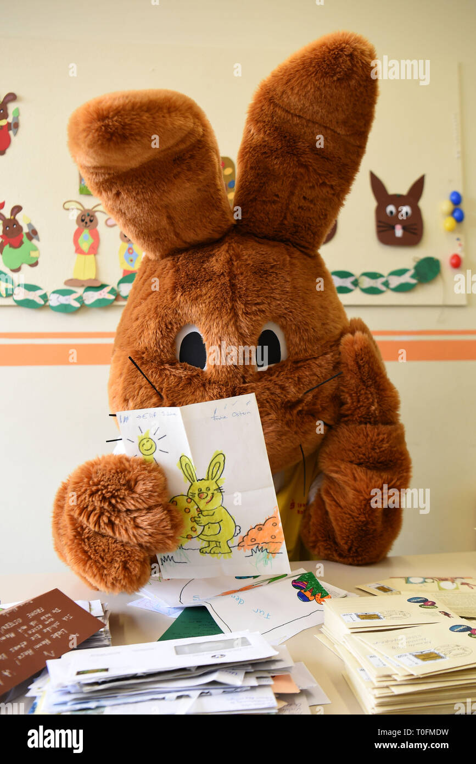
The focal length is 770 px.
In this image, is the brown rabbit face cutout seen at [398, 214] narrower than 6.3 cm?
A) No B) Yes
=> A) No
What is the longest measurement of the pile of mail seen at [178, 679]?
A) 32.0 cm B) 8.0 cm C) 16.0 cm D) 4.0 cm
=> A) 32.0 cm
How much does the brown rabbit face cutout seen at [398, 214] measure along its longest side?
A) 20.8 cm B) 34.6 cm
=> A) 20.8 cm
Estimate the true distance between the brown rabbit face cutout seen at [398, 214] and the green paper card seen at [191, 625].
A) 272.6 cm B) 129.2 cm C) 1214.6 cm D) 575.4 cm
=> B) 129.2 cm
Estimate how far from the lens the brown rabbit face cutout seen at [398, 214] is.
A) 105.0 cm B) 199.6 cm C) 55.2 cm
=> B) 199.6 cm
